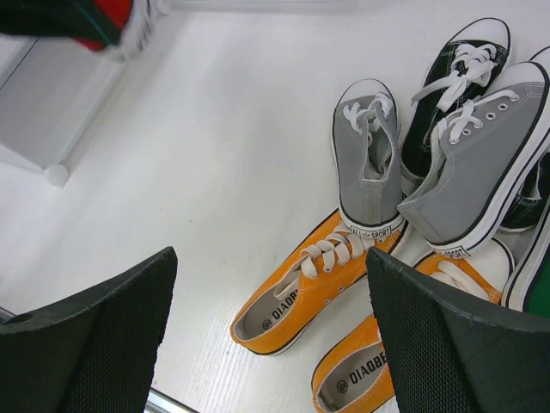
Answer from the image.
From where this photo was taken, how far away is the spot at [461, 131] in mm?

About 335 mm

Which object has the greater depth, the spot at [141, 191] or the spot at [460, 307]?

The spot at [141, 191]

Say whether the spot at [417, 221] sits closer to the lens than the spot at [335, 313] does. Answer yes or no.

Yes

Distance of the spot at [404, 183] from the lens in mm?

About 423 mm

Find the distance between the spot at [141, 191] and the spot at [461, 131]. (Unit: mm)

About 435 mm

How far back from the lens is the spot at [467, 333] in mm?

About 70 mm

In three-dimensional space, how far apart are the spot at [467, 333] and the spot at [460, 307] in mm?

About 12 mm

